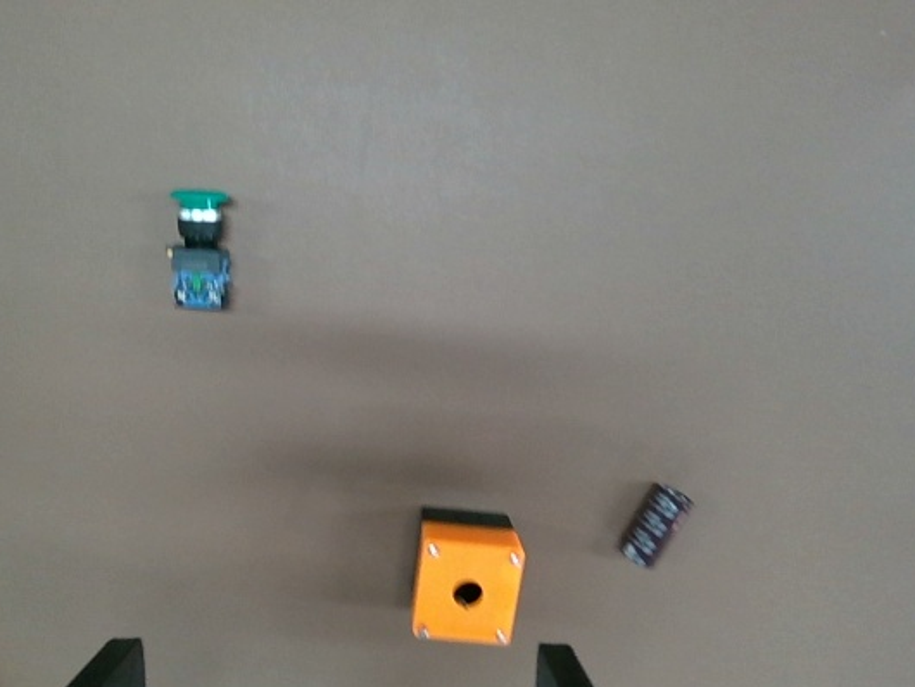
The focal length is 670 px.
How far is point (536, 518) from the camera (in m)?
0.534
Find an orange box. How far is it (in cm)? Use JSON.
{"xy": [468, 553], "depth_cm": 47.5}
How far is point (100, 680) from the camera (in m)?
0.129
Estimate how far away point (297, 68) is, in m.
0.442
